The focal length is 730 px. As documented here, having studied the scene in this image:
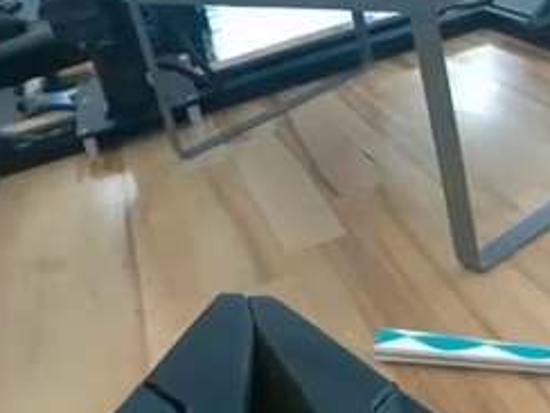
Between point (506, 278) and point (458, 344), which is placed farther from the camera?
point (506, 278)

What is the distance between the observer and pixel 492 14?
749mm

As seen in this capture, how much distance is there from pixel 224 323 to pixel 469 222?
0.318 m

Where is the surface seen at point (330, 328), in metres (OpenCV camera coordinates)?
(0.027, 0.063, 0.386)

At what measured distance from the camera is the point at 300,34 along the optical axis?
0.804 meters

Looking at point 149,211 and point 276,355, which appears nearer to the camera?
point 276,355

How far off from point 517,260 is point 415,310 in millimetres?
65

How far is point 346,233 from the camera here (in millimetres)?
468

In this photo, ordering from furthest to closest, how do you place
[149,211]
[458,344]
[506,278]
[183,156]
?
[183,156] > [149,211] > [506,278] > [458,344]

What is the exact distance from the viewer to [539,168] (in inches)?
19.21

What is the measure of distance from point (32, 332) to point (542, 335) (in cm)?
28.8

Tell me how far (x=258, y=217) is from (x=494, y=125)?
0.631 ft

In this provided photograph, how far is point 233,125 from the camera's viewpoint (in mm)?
691

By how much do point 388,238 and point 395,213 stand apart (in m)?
0.031

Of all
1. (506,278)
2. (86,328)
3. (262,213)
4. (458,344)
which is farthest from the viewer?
(262,213)

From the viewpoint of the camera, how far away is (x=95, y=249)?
20.62 inches

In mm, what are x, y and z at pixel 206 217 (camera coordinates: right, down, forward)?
(-52, 8, 530)

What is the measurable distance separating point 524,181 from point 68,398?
0.305 meters

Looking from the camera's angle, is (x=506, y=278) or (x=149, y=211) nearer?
(x=506, y=278)

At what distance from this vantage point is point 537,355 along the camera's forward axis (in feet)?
1.080

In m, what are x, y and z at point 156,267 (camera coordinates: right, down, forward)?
(-0.080, 0.040, 0.481)

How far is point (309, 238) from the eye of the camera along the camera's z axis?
1.556 feet

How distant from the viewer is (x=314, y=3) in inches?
15.53
